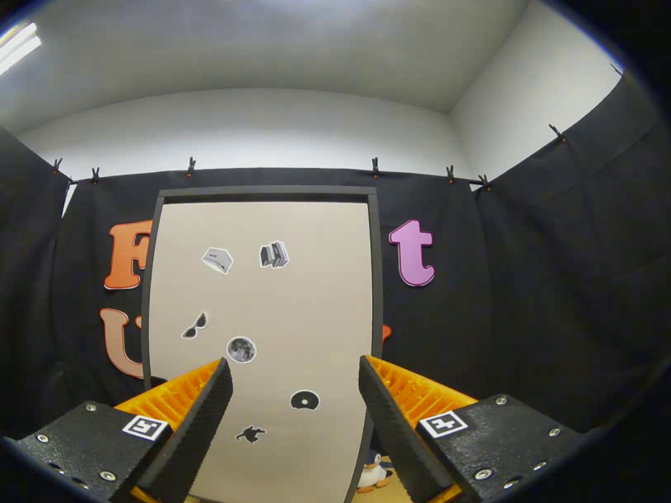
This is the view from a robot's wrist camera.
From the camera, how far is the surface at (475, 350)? 78.8 centimeters
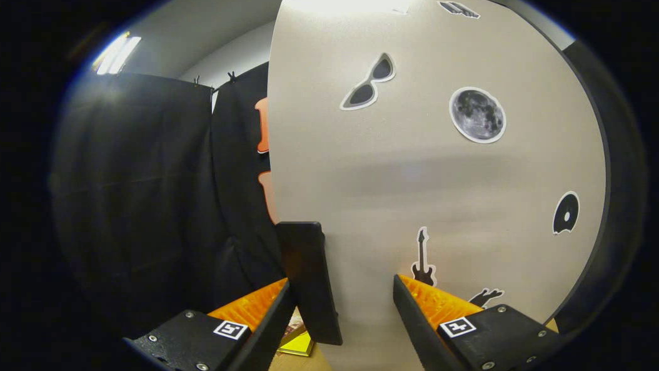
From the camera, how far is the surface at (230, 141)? 81.6 centimeters
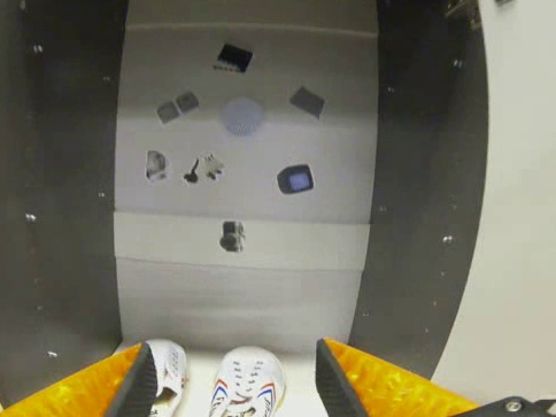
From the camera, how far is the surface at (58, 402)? 9.0 centimeters
